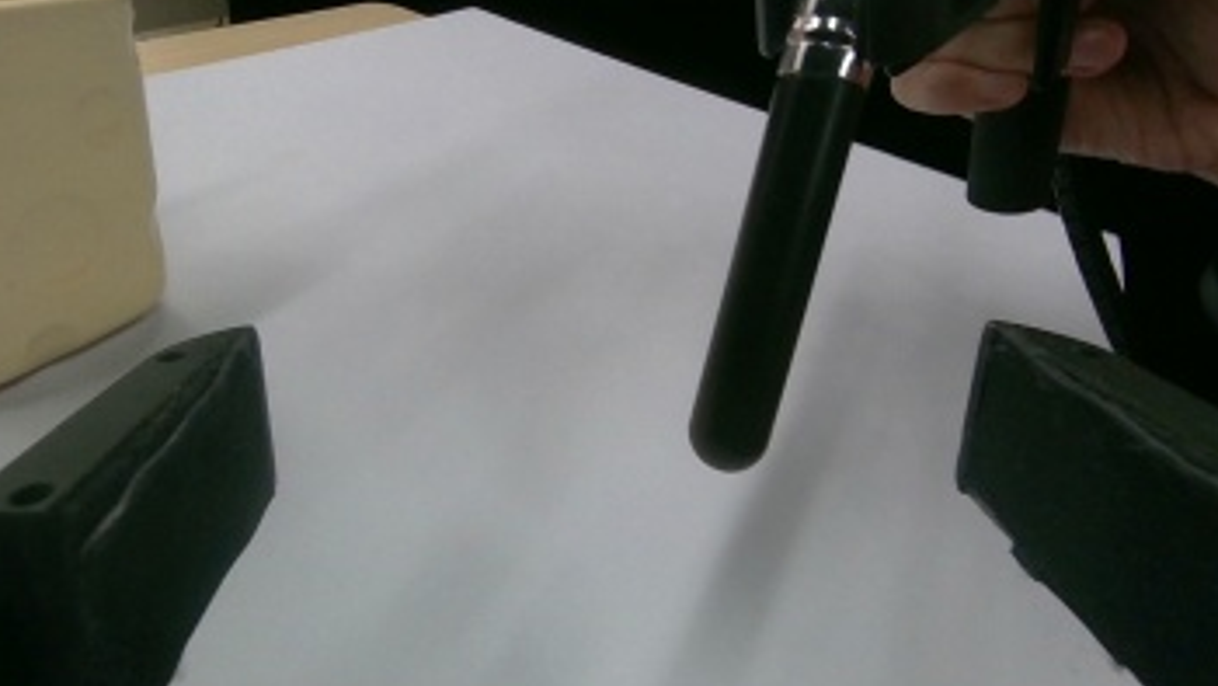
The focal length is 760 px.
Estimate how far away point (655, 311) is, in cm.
31.5
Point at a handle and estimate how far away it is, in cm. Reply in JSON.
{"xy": [819, 99], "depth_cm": 13.5}
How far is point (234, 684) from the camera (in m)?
0.165
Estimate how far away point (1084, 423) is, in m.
0.072
